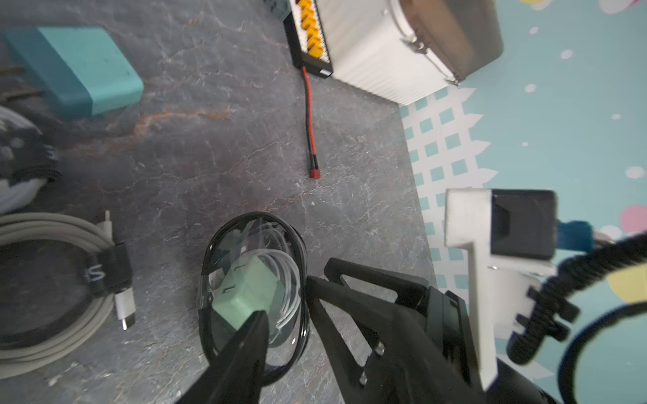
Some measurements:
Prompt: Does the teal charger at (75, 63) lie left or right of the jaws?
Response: Left

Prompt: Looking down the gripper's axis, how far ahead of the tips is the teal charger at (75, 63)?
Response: About 8.8 cm

